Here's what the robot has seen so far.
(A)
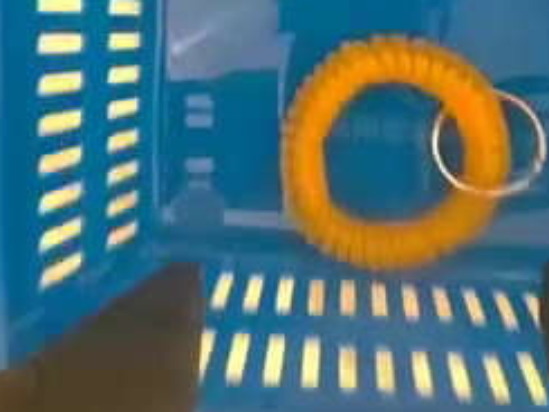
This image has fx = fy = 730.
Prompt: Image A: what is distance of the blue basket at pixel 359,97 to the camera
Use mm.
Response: around 162 mm

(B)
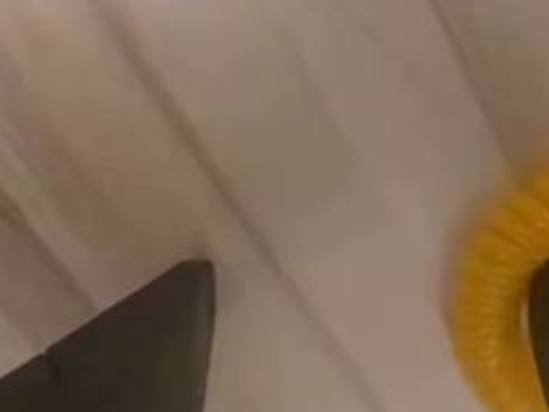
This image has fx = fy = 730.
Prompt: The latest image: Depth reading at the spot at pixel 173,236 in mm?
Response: around 107 mm

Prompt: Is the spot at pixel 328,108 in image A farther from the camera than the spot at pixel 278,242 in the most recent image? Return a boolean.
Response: true

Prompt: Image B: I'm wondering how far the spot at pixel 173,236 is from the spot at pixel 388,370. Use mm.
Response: around 41 mm

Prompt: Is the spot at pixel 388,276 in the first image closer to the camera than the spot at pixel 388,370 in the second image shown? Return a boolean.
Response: false

